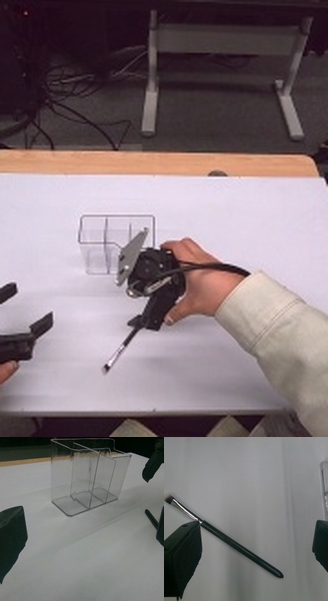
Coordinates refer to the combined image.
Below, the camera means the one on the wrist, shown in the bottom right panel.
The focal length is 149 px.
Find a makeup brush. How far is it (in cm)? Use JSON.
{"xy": [225, 537], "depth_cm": 15.9}
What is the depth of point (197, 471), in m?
0.173
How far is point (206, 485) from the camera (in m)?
0.171
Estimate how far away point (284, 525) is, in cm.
16.9
